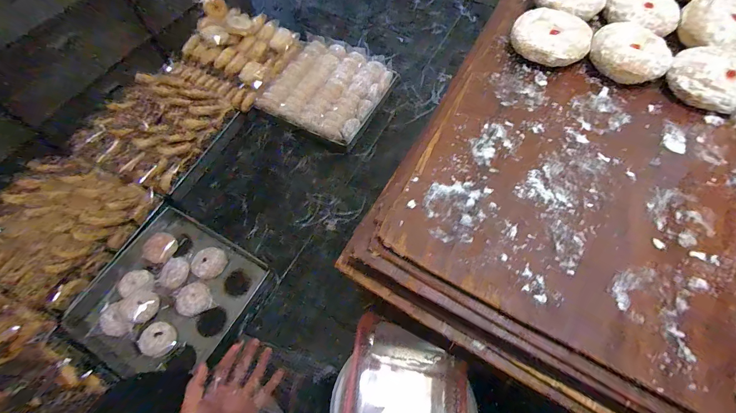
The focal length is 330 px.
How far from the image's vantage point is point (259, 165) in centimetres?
118.7

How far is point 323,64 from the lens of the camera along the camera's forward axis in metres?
1.29

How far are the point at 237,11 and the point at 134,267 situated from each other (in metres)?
1.01

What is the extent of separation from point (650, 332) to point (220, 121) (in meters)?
1.24

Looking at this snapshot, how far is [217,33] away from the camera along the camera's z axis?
1.20 meters

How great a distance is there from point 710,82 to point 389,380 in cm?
98.5

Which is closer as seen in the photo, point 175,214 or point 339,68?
point 175,214

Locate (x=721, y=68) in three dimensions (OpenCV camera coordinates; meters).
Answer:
(0.386, -0.151, 0.359)

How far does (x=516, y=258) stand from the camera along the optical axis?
297mm

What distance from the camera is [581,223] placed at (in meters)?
0.31

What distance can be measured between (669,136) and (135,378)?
1.19m

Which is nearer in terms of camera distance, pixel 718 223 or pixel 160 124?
pixel 718 223

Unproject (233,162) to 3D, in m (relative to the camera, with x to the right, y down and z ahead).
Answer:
(-0.503, -0.164, 1.230)

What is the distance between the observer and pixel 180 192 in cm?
112.1

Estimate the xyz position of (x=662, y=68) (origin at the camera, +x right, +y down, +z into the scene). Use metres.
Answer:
(0.326, -0.153, 0.363)

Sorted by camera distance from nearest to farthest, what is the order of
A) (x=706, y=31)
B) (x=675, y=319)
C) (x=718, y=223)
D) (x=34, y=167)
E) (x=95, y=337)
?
(x=675, y=319)
(x=718, y=223)
(x=706, y=31)
(x=95, y=337)
(x=34, y=167)

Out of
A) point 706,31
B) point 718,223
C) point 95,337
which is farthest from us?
point 95,337

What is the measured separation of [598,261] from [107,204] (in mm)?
1201

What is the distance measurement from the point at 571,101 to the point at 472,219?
0.20m

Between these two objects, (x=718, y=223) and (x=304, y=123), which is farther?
(x=304, y=123)

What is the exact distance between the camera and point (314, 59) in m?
1.31

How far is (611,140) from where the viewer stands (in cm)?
35.2

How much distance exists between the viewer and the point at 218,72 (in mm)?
1262
